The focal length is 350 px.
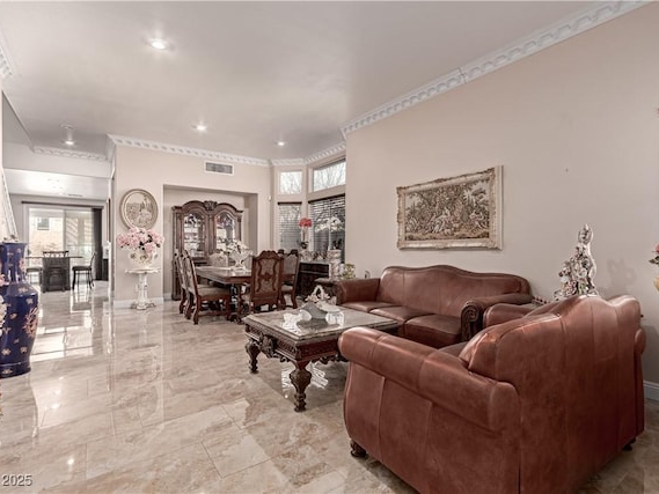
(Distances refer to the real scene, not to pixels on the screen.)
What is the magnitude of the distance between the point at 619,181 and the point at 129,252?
23.1ft

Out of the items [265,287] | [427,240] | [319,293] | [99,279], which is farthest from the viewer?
[99,279]

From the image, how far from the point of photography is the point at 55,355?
3.77 metres

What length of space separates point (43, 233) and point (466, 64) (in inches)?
533

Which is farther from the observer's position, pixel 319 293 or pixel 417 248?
pixel 417 248

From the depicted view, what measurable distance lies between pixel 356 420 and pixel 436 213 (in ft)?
9.75

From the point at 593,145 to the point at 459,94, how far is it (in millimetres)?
1612

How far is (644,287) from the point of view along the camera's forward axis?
2613mm

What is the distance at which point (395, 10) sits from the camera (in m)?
2.91

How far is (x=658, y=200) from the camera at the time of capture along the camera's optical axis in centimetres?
254

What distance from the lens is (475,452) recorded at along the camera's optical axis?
1274mm

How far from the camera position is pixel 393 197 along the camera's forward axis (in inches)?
192

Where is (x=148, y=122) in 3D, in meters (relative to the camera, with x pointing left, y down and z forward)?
(2.89, -2.00, 5.60)

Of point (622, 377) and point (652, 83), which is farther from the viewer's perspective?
point (652, 83)

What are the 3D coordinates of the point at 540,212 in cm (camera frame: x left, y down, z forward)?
(-202, -33, 326)

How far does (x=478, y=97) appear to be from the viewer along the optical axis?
379 centimetres

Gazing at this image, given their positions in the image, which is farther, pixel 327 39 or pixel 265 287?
pixel 265 287

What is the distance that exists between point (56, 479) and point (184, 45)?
11.8 ft

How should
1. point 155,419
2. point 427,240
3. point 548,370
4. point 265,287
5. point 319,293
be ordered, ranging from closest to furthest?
point 548,370, point 155,419, point 319,293, point 427,240, point 265,287

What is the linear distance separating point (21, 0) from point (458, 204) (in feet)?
14.5

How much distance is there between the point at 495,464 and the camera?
122 cm

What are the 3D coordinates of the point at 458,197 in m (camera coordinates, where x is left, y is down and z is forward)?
(-1.49, -0.58, 3.97)

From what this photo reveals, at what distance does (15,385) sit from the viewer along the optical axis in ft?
9.77
